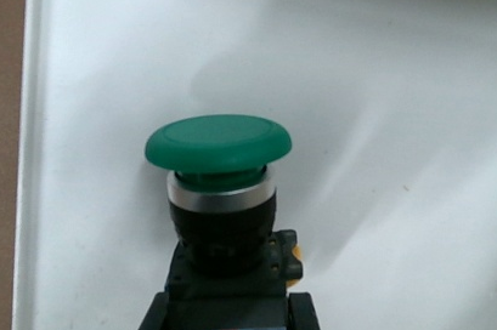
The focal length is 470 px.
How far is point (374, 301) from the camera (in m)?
0.207
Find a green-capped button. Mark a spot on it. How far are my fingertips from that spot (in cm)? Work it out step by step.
Where the fingertips would meet: pixel (233, 316), depth ≈ 16.4 cm
Green-capped button: pixel (210, 149), depth ≈ 12.5 cm
Forward = object depth − fingertip depth = 12.5 − 16.4 = -3.9 cm
Right of the fingertips ≈ -0.3 cm
Down from the fingertips ≈ -5.8 cm
Distance = √(forward² + right² + down²) = √((-3.9)² + (-0.3)² + (-5.8)²) = 7.0 cm
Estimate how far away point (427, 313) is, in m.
0.209
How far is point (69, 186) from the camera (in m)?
0.178
